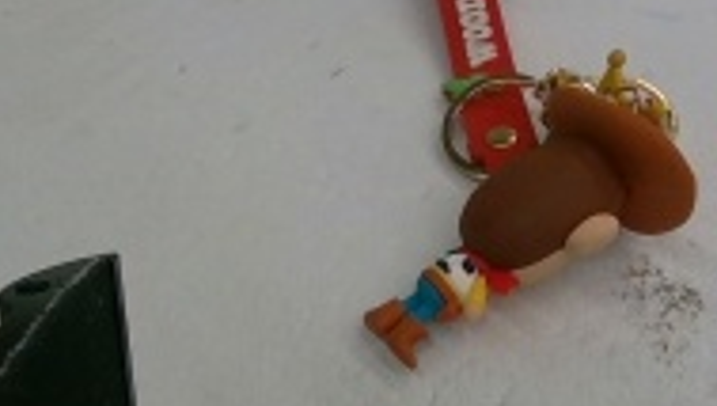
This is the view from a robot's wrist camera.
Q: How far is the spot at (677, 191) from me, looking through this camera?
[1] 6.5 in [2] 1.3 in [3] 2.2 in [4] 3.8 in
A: [1]
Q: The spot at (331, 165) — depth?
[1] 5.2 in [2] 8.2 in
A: [2]
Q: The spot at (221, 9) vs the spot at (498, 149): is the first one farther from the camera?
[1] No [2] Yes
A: [2]
